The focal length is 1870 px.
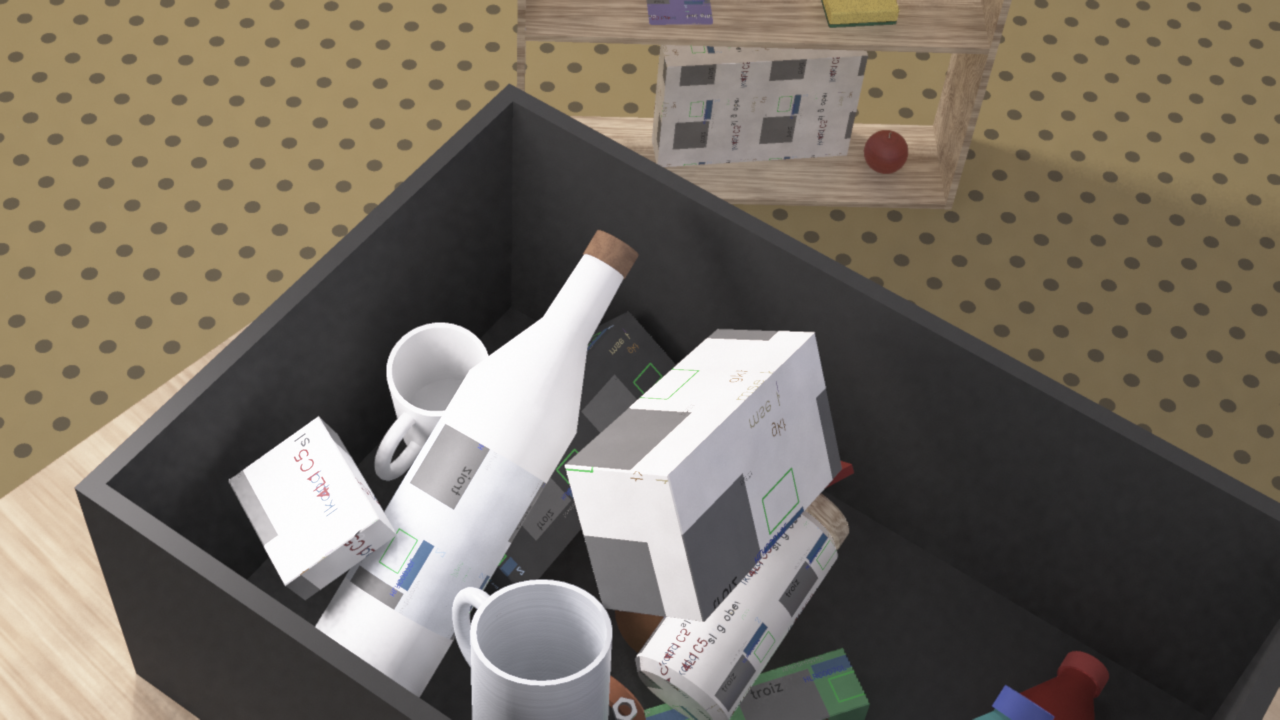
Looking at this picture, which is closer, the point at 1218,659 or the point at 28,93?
the point at 1218,659

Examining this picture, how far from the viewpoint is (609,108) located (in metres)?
2.838

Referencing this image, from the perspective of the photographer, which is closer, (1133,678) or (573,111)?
(1133,678)

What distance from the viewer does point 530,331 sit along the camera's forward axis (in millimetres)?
1141

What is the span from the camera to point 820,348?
1.213m

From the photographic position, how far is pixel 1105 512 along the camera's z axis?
3.784 feet

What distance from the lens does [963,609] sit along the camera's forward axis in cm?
127.0

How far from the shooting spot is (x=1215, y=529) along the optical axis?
1.104m

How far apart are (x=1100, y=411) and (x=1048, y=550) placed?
0.142 metres

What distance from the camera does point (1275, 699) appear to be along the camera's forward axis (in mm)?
1246

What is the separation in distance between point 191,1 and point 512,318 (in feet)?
5.665

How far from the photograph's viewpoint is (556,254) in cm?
132.2

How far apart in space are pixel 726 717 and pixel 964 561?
0.254 meters

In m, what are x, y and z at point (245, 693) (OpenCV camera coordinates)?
(-0.232, 0.196, 1.098)

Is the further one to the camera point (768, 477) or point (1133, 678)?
point (1133, 678)

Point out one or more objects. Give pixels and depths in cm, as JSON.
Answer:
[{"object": "bottle", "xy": [475, 481], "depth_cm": 110.5}, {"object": "nut", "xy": [626, 703], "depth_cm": 110.3}]

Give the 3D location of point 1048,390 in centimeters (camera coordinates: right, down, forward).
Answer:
(24.4, 1.8, 111.4)

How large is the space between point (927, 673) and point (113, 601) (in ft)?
1.722
